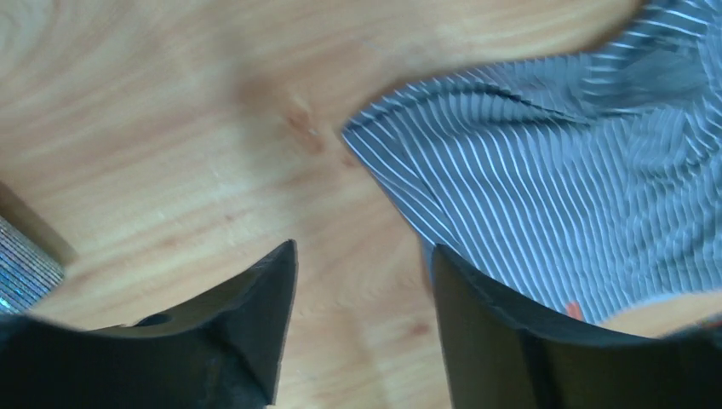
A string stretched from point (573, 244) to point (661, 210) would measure 7 cm.
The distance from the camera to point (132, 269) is 22 cm.
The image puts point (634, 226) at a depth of 27 cm.
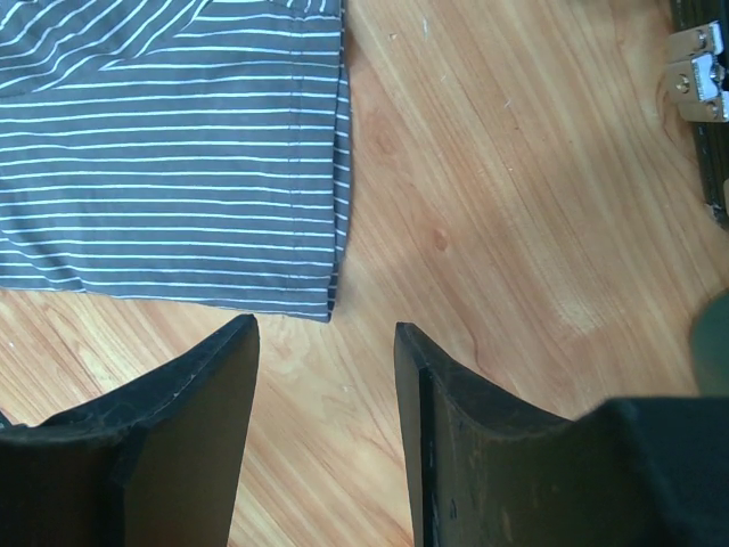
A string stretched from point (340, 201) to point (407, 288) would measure 5 cm.
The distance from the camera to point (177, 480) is 8 cm.
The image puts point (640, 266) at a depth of 20 cm.
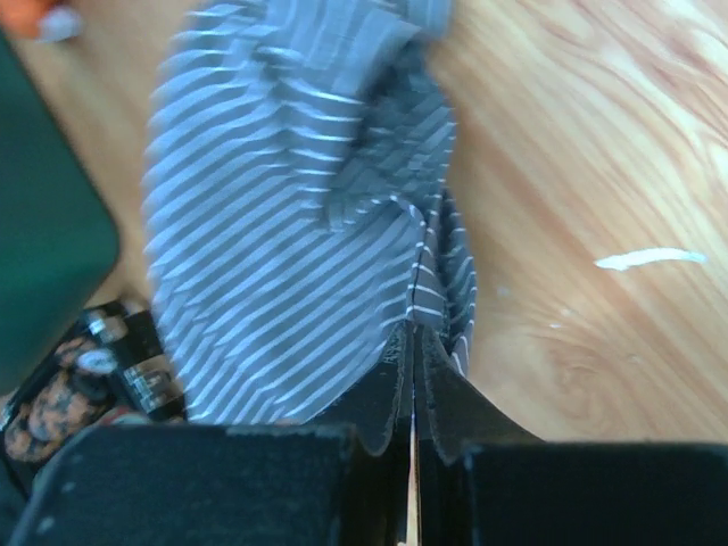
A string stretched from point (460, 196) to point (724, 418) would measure 13 cm.
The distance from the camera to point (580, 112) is 16 cm.
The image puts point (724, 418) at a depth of 16 cm.
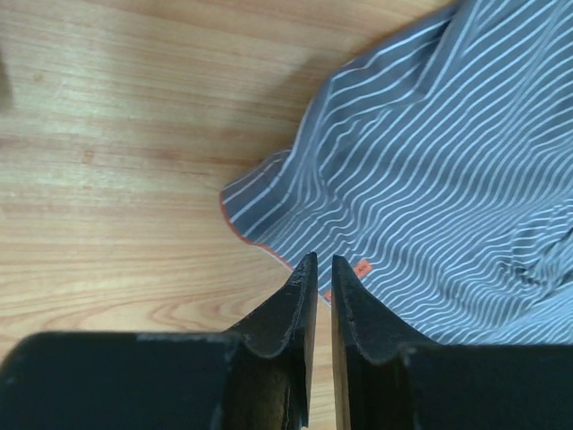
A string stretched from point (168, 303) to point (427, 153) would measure 14 cm.
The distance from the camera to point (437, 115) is 17 cm.
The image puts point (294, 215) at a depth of 17 cm.
